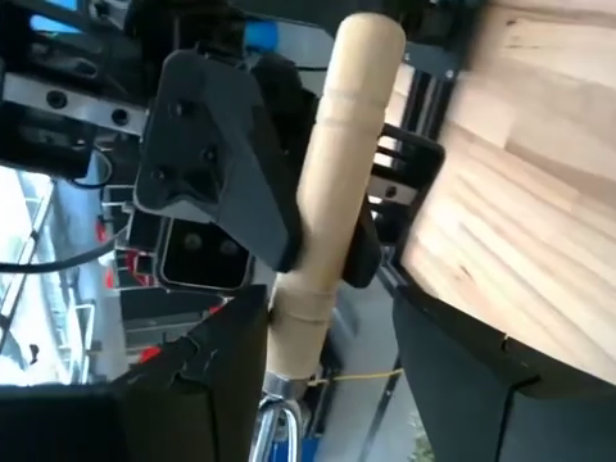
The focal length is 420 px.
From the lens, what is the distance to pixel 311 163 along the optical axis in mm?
108

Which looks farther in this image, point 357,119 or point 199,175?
point 199,175

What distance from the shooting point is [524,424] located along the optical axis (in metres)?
0.055

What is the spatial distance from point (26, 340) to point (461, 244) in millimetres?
4940

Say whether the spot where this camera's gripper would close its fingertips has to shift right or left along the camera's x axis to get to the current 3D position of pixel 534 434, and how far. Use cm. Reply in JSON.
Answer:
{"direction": "right", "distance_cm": 2.2}

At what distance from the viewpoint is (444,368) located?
3.03 inches

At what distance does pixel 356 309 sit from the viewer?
2849mm

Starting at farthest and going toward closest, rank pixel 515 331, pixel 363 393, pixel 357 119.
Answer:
pixel 363 393 > pixel 515 331 > pixel 357 119

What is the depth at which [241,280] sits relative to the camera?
217 mm

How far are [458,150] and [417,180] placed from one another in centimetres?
38.9

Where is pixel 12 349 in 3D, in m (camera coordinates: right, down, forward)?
(-2.991, 1.200, 4.058)

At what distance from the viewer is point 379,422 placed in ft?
8.568

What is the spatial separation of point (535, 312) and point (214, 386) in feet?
1.586

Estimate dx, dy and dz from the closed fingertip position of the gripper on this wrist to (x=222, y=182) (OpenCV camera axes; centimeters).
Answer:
(-3.6, -3.7, 3.2)

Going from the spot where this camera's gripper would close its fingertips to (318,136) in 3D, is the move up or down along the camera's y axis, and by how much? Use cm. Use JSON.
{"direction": "up", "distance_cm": 4.4}

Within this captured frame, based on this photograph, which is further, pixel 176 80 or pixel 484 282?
pixel 484 282

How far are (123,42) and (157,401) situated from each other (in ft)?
0.487

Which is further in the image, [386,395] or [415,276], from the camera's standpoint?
[386,395]

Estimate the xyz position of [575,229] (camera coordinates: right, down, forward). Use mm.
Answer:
(263, -2, 413)

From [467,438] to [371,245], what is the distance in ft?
0.177

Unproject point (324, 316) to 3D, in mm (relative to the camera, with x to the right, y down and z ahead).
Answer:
(4, 23, 112)

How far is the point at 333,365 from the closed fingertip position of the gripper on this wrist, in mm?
3214

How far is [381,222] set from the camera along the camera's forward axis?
230 millimetres

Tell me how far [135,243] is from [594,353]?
426 mm

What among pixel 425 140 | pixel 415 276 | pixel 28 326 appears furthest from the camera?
pixel 28 326

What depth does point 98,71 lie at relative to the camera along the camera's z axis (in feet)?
0.493

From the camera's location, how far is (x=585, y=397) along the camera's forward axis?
1.78 inches
